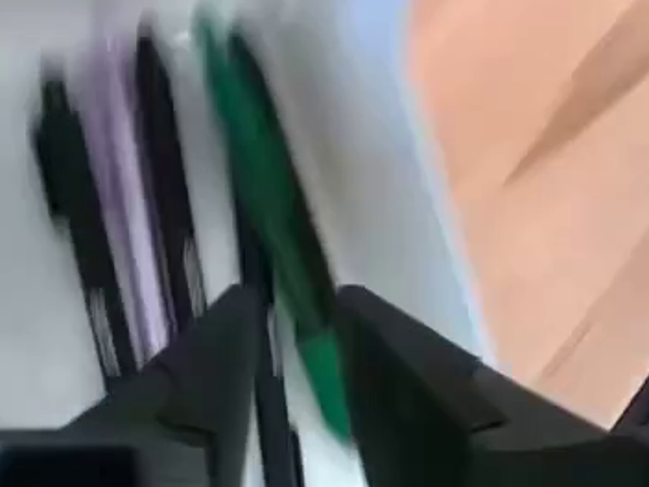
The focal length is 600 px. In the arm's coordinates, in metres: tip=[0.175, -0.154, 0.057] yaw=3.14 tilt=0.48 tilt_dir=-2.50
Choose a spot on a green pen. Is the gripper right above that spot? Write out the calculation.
Green pen: pixel (275, 207)
Spot straight below the gripper: (188, 260)
Offset right in the image ≈ 0.027 m
Offset up in the image ≈ 0.016 m
Image right, in the arm's axes = (cos(yaw), sin(yaw)) = (cos(3.14), sin(3.14)) = (-1.000, 0.002)
Image up, in the arm's axes = (-sin(yaw), cos(yaw)) = (-0.002, -1.000)
Move = offset right * image right + offset up * image up = 0.027 * (-1.000, 0.002) + 0.016 * (-0.002, -1.000) = (-0.027, -0.016) m
Target = tip + move = (0.175, -0.154) + (-0.027, -0.016) = (0.148, -0.170) m
Length of the move = sqrt((-0.027)^2 + (-0.016)^2) = 0.031 m
Lined up (within 0.02 m)? 0.031 >= 0.02, so no
